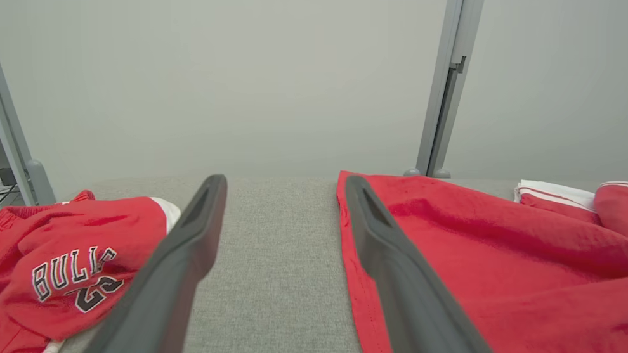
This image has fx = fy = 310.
The spot at pixel column 28, row 79 nearer to the lens than the spot at pixel column 339, row 259? Yes or no? no
What's the distance to the spot at pixel column 118, row 32 from the camera position, in cm? Tell me briefly. Maybe 60.2 centimetres.
Depth to the spot at pixel column 297, row 199, please. I need it in cm. Tell me briefly. 38.9 centimetres from the camera.
Taking 59 centimetres as the threshold, is the spot at pixel column 310, row 172 beyond it from the camera? Yes or no? yes
Out of the spot at pixel column 39, row 165 and the spot at pixel column 255, row 45, which one is the farther away? Tell me briefly. The spot at pixel column 39, row 165, I'd say.
How far is the spot at pixel column 28, row 79 to the spot at pixel column 297, row 199, in cm? Answer in a sentence. I'd say 72.3 centimetres.
Distance, the spot at pixel column 310, row 172 to the spot at pixel column 39, row 165, in cm? Answer in a sentence. I'd say 70.0 centimetres.
